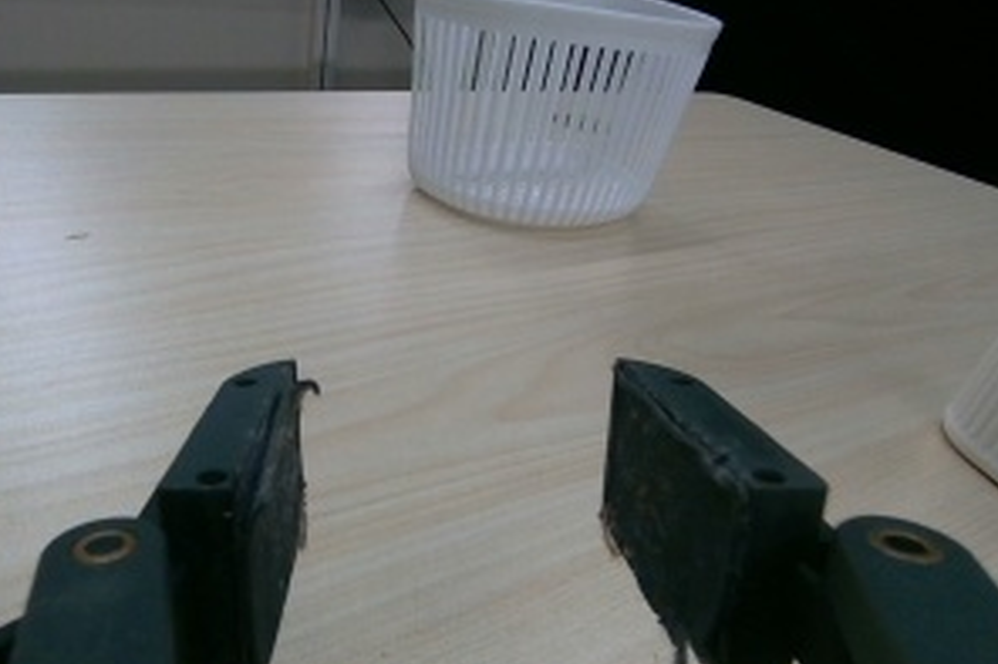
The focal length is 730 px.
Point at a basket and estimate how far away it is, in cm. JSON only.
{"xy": [558, 99], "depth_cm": 30.3}
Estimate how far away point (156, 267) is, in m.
0.266
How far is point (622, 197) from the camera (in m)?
0.341
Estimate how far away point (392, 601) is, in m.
0.158
